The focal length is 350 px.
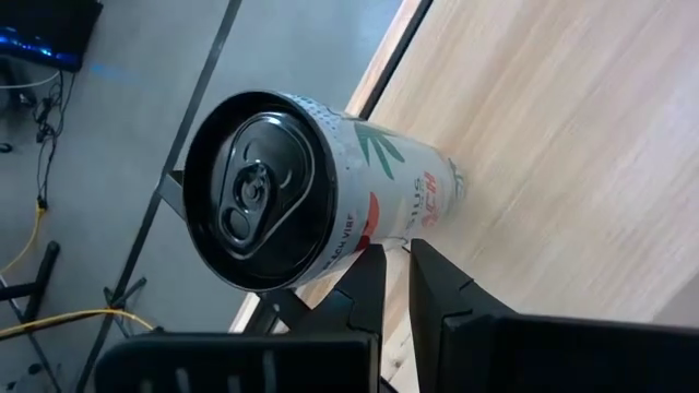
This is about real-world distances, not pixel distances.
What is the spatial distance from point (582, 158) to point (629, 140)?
0.022m

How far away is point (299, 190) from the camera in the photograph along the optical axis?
0.084 metres

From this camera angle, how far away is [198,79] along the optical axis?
5.339ft

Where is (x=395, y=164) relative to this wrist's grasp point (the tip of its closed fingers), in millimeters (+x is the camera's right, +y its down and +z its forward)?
(4, -30, 0)

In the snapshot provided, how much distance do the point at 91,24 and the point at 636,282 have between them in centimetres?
275.4

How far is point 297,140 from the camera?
0.277 feet

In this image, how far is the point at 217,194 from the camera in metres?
0.096

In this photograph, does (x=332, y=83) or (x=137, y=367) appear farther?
(x=332, y=83)

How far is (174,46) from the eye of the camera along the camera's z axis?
1.710m

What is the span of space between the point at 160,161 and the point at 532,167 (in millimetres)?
1897

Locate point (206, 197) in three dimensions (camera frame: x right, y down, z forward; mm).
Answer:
(-40, -1, 98)

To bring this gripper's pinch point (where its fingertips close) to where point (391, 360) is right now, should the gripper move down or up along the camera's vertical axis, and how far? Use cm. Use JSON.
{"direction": "down", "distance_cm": 11.2}

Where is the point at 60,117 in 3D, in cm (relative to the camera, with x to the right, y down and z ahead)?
(-187.9, -53.0, 225.8)

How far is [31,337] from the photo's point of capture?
2475mm

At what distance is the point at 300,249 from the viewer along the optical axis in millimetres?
85

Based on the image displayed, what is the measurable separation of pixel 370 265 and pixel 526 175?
15.5 cm

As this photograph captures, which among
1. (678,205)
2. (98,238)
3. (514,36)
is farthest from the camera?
(98,238)

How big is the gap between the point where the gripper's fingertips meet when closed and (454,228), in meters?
0.126

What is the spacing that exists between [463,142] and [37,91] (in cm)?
317.4

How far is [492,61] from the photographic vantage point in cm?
20.9

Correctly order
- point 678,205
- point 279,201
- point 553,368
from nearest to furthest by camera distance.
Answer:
1. point 553,368
2. point 279,201
3. point 678,205

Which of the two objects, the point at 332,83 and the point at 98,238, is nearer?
the point at 332,83

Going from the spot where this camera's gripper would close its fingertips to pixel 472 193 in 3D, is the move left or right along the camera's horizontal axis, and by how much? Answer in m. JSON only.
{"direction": "right", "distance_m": 0.064}

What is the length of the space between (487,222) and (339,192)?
0.526ft

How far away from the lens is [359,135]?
0.096m

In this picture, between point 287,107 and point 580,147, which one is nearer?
point 287,107

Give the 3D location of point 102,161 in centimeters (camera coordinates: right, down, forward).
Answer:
(-144.1, -22.2, 202.3)
